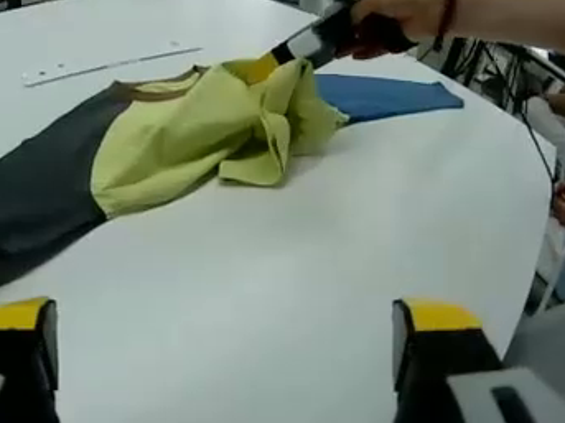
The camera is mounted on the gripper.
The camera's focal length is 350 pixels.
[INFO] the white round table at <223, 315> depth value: 21.2 cm
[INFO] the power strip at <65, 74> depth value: 38.7 cm
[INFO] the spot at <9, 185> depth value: 23.2 cm
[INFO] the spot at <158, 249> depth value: 23.6 cm
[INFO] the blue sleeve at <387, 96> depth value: 49.2 cm
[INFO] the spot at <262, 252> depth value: 25.4 cm
